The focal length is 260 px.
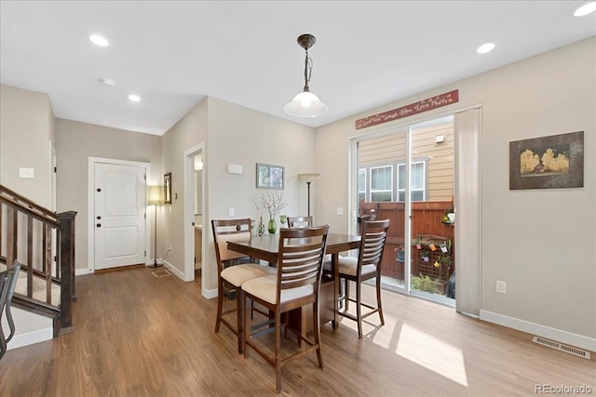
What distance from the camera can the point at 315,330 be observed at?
6.56 feet

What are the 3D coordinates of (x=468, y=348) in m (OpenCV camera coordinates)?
(1.50, 1.32, 2.27)

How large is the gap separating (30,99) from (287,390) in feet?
14.8

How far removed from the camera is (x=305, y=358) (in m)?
2.11

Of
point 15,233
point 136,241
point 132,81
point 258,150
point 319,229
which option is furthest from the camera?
point 136,241

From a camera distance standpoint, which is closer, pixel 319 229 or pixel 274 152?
pixel 319 229

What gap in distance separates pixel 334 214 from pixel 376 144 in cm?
134

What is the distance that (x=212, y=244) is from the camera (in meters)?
3.50

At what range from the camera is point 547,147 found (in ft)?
8.05

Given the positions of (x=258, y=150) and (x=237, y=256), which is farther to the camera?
(x=258, y=150)

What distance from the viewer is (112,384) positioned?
5.99 ft

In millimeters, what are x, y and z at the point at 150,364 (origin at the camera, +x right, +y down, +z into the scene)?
(-1166, 1317, 2041)

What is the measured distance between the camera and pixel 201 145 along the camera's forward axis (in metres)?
3.64

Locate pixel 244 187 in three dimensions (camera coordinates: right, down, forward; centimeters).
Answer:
(-79, -17, 383)

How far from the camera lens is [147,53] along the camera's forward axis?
250cm

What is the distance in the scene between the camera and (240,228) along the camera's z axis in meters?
2.91

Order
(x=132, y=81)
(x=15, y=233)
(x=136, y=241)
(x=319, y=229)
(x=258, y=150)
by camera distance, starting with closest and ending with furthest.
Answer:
1. (x=319, y=229)
2. (x=15, y=233)
3. (x=132, y=81)
4. (x=258, y=150)
5. (x=136, y=241)

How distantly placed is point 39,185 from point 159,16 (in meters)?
2.90

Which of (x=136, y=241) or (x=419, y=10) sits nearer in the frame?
(x=419, y=10)

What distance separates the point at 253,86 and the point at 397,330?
3172mm

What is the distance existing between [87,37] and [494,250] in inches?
175

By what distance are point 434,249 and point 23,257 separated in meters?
5.31

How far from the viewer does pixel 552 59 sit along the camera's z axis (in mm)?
2441
